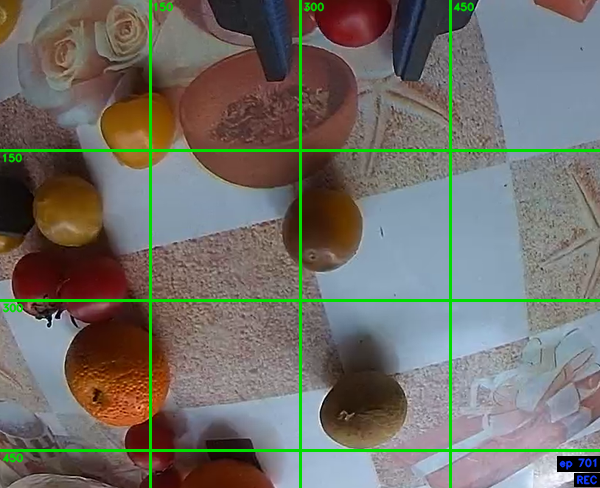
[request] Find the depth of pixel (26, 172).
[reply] 0.140 m
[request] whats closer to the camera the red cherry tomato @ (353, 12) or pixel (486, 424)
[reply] the red cherry tomato @ (353, 12)
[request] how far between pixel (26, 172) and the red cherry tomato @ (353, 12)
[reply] 0.122 m
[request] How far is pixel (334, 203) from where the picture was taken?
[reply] 0.121 m
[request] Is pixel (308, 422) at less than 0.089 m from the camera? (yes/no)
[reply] no
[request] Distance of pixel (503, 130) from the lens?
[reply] 0.123 m
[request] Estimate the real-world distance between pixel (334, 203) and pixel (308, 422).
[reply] 0.088 m
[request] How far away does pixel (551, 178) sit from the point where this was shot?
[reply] 0.126 m
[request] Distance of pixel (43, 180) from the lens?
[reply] 0.140 m
